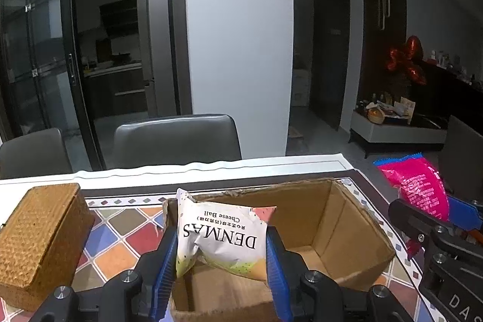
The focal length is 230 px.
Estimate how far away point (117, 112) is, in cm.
312.5
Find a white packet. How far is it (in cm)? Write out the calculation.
Pixel: (228, 234)
Opposite edges: (178, 232), (265, 243)
Apparent span = √((265 − 178)² + (243 − 232)²) = 88 px
True span ≈ 4.1 cm
Distance from the camera = focal length × true span ÷ apparent span = 230 × 4.1 ÷ 88 = 10.7 cm
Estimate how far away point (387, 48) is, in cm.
171.7
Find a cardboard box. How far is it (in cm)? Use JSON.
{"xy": [351, 233], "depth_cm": 26.7}
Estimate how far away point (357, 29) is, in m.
1.794
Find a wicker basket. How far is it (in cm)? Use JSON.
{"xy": [34, 253], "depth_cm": 25.6}
